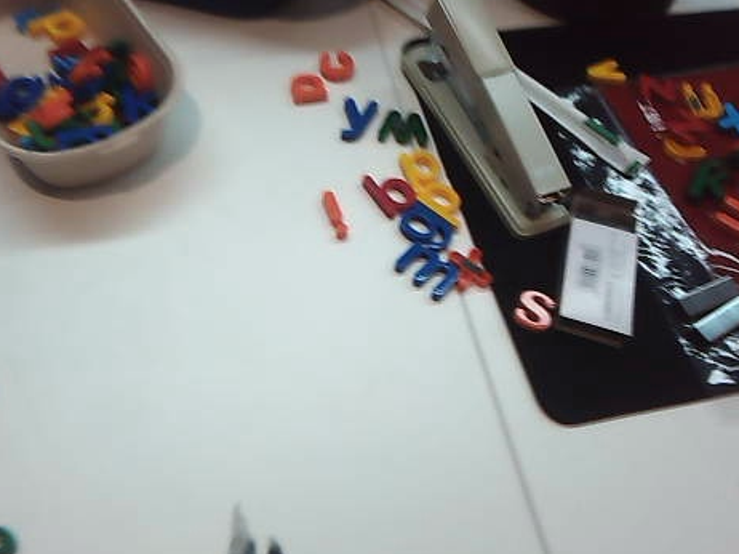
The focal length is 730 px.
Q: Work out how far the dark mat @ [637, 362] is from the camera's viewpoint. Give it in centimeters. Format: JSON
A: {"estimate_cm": 39.8}
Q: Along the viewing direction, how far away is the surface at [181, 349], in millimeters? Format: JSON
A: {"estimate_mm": 374}
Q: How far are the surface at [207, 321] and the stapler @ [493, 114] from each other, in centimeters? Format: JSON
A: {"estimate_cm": 20.2}
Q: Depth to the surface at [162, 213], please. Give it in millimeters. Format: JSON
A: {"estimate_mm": 416}
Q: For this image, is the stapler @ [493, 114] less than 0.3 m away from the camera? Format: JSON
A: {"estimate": false}
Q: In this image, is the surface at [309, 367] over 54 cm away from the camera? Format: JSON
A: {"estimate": false}
